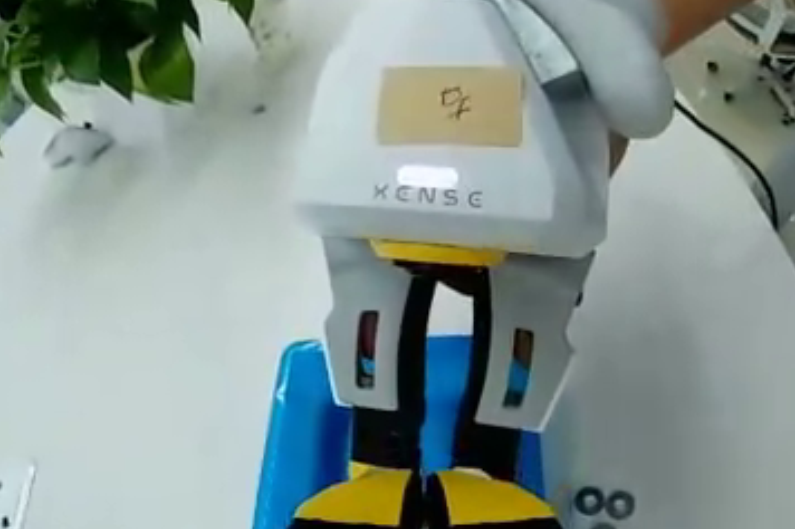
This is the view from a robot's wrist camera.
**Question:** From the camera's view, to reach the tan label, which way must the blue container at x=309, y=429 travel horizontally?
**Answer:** right

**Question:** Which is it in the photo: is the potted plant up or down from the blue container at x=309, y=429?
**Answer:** up

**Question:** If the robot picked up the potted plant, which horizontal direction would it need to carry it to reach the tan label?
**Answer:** right

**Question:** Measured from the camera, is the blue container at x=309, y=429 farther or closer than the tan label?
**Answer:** farther

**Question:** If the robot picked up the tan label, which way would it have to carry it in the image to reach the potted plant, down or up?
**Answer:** up

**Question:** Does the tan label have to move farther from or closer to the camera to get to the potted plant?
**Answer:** farther

